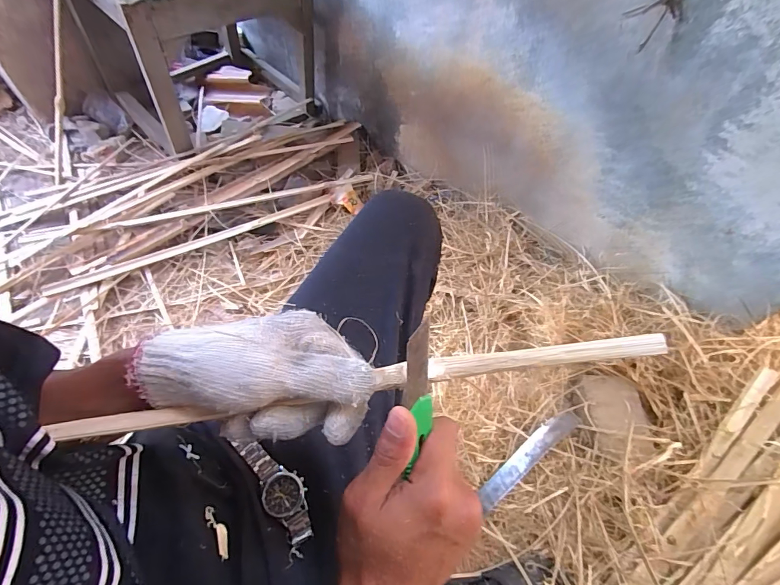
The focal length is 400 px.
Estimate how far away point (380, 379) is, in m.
0.239
